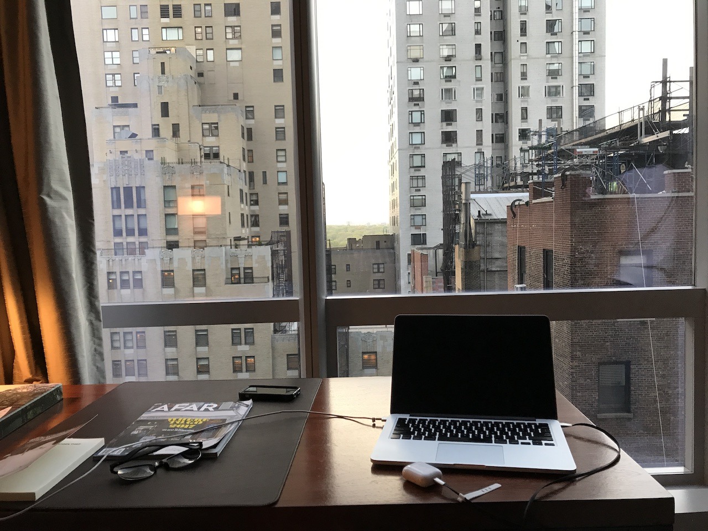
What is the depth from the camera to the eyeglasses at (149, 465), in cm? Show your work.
Edges: (111, 472), (201, 447)
True span parallel to the image plane ≈ 17.6 cm
Span in the image = √((201 − 111)² + (472 − 447)²) = 93 px
Focal length ≈ 540 px
Distance = focal length × true span ÷ span in the image = 540 × 17.6 ÷ 93 = 102.2 cm
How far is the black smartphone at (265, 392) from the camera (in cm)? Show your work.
Edges: (238, 392), (299, 393)
True span parallel to the image plane ≈ 15.5 cm
Span in the image = √((299 − 238)² + (393 − 392)²) = 61 px
Distance = focal length × true span ÷ span in the image = 540 × 15.5 ÷ 61 = 137.2 cm
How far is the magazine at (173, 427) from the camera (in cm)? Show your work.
Edges: (95, 456), (252, 402)
True span parallel to the image plane ≈ 36.1 cm
Span in the image = √((252 − 95)² + (456 − 402)²) = 166 px
Distance = focal length × true span ÷ span in the image = 540 × 36.1 ÷ 166 = 117.4 cm
